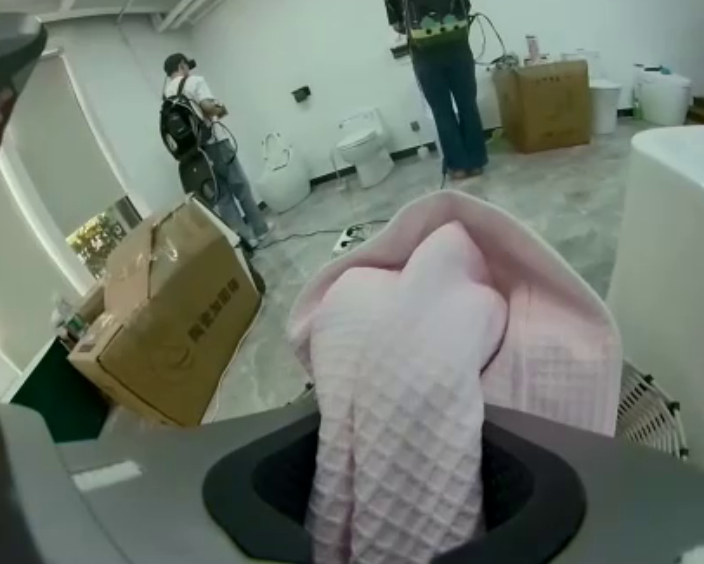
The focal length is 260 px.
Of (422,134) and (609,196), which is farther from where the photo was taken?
(422,134)

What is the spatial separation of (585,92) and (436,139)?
1.370 m

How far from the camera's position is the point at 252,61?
232.9 cm

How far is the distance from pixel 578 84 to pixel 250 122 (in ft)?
10.863

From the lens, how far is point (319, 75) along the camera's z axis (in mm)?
2279

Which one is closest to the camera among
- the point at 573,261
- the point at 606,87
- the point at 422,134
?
the point at 573,261

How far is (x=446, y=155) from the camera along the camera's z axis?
61.66 inches

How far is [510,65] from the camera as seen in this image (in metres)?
1.409

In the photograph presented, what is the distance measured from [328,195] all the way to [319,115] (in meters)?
0.936

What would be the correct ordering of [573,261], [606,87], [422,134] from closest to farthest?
[573,261], [606,87], [422,134]

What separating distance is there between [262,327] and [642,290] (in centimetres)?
134.3

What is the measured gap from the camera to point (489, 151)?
185.4 cm

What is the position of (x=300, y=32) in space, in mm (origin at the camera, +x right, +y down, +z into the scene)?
(-626, -2472, 2016)

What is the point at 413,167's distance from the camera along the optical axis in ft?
7.391

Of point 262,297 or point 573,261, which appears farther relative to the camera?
point 262,297

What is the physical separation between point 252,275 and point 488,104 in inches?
100.01

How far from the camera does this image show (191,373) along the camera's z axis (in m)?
0.972

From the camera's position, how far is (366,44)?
6.435 ft

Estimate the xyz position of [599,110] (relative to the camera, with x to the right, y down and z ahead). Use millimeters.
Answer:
(1893, -1370, 1246)

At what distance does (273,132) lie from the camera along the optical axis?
8.762 feet

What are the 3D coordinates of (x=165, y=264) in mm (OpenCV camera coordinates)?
(-737, -60, 953)

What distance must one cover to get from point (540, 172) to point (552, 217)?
58.4cm

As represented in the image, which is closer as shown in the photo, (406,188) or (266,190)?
(406,188)
